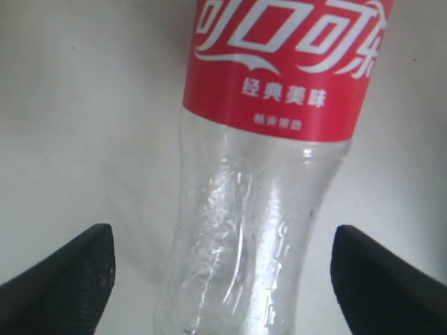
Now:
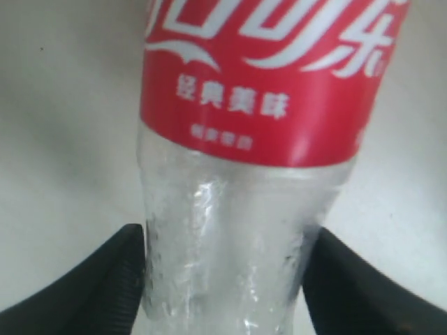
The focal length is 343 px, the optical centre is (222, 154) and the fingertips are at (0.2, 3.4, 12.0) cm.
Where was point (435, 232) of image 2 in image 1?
[396, 220]
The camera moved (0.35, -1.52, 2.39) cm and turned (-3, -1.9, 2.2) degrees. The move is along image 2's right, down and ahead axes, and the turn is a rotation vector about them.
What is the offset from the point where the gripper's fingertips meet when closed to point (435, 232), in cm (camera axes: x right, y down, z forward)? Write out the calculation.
In image 1: (396, 220)
Lens distortion: small
With the camera's turn undone = (396, 220) rotated by (3, 1.9, -2.2) degrees = (411, 196)
Disparity in y = 196 - 232 = -36 px
Pixels from centre = 196 - 154 = 42 px
Depth = (focal length * move down - pixels from centre * move ahead) / disparity = (343 * (-1.52) - 42 * 2.39) / (-36) = (-521.36 - 100.38) / (-36) = -621.74 / (-36) = 17.3 cm
Right of the camera ≈ 10.6 cm
Down from the camera ≈ 3.9 cm
From the fingertips = (right, down, depth) - fingertips = (10.6, 3.9, 17.3) - (0.2, 3.4, 12.0) = (10.4, 0.5, 5.3) cm
Between the fingers? no
